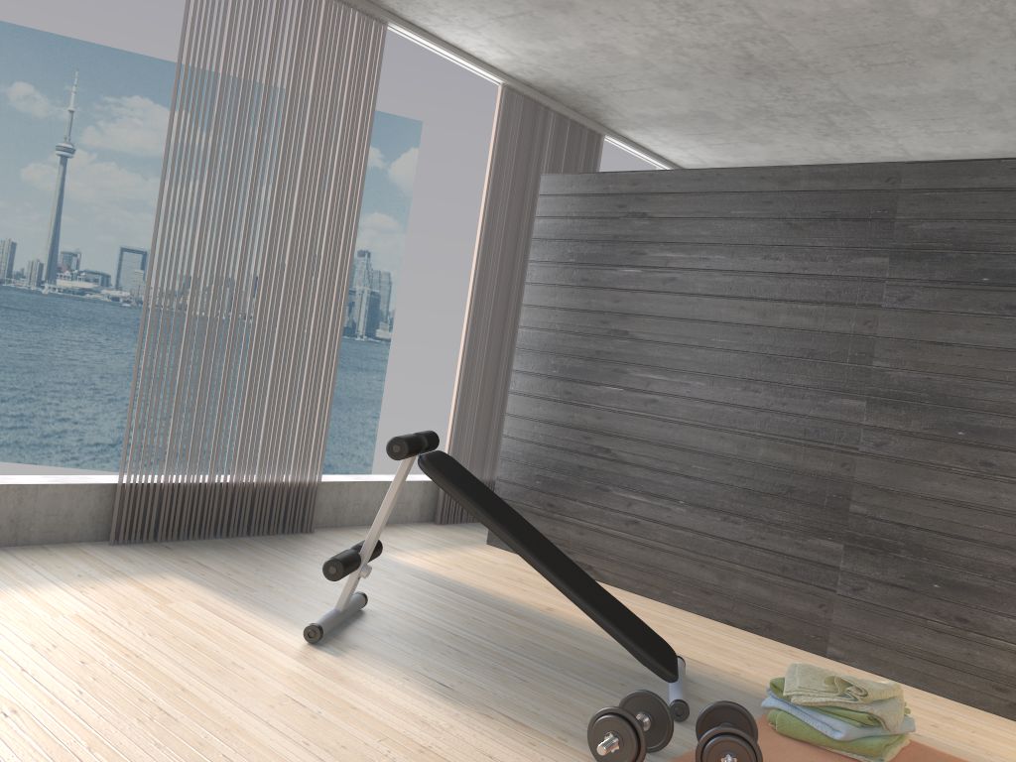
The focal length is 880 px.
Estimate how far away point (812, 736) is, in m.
2.840
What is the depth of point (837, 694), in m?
2.838
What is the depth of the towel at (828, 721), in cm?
290.5
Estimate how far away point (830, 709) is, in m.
2.886
